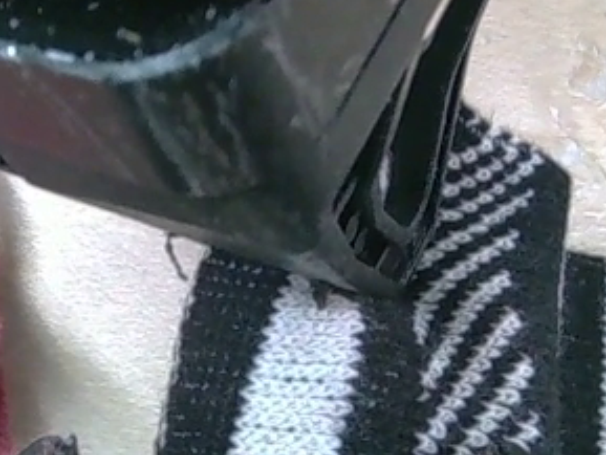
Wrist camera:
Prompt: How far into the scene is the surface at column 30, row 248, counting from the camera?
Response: The surface at column 30, row 248 sits about 14.2 cm away.

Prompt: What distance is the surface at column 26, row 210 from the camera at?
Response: That's 14.5 cm.

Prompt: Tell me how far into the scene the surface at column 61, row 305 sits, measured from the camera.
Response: Roughly 13.9 cm from the viewpoint.

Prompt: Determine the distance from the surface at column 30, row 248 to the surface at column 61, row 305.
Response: Estimated: 1.2 cm.

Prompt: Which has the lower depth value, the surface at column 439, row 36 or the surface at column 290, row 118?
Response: the surface at column 290, row 118

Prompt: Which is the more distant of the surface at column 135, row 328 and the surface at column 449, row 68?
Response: The surface at column 135, row 328 is further.

